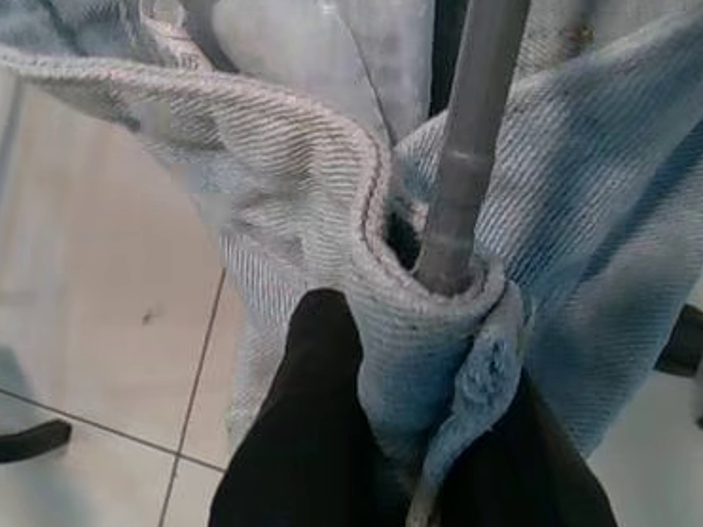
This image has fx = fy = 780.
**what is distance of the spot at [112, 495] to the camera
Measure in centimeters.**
Roughly 82.7 cm

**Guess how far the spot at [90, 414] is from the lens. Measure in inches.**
Roughly 32.4 in

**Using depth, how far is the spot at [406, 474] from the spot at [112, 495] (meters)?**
Roughly 0.833 m

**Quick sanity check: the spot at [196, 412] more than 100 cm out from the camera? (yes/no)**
No

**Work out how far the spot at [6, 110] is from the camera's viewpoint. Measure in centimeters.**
Roughly 81.1 cm

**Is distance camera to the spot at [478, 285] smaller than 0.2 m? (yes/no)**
Yes

